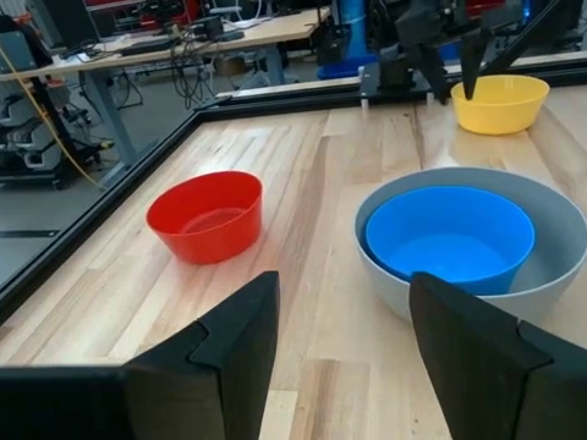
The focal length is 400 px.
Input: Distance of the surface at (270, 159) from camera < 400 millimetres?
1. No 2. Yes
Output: 1
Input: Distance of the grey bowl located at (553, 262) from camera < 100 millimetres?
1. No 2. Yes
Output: 1
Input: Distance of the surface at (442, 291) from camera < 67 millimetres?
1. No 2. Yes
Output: 1
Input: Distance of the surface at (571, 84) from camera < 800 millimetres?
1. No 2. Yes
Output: 2
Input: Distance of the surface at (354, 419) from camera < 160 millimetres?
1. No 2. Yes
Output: 1
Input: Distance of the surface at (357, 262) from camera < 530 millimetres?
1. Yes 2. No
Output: 1
